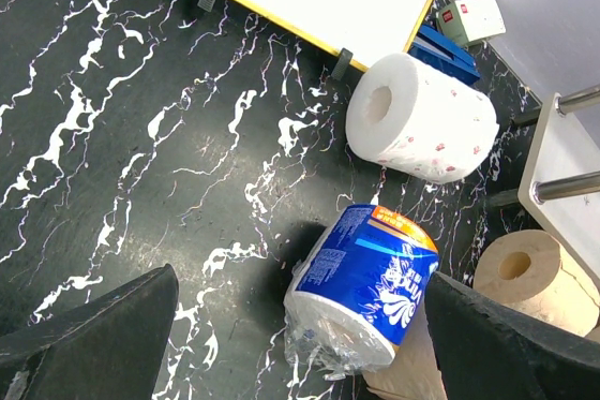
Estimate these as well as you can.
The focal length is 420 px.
False or true: from the camera, it is false that the tan roll at (526, 272) is left of the white roll at (416, 122)? true
In the camera image, which one lacks the other on its left side: the white roll at (416, 122) or the tan roll at (526, 272)? the white roll
